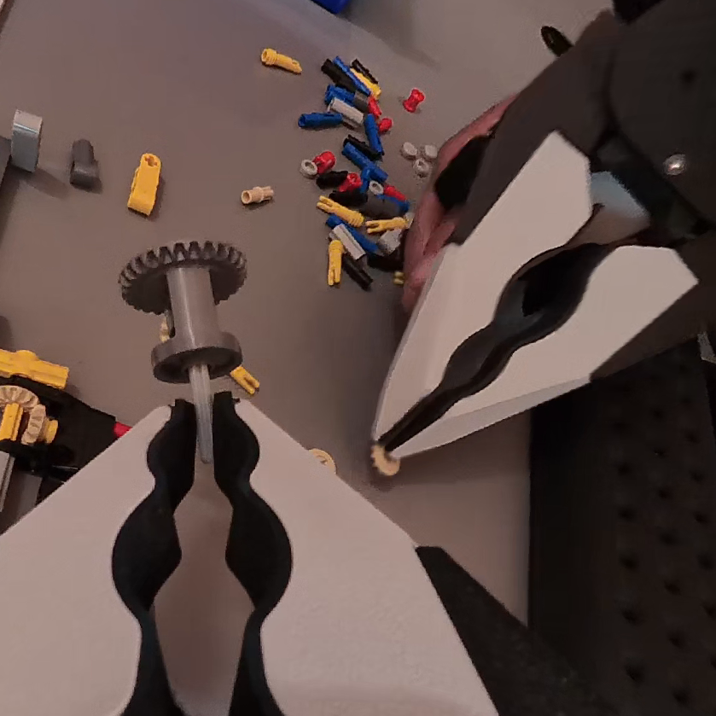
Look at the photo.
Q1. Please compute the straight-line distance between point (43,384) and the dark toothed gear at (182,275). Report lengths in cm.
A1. I get 6.6cm.

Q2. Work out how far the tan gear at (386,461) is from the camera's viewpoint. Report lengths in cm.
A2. Maybe 23.8cm.

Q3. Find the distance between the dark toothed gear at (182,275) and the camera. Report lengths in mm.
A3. That's 146mm.

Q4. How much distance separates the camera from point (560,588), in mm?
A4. Maybe 257mm.

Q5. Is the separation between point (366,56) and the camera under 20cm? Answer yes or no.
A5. no

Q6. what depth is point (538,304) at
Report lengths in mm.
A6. Somewhere near 279mm.

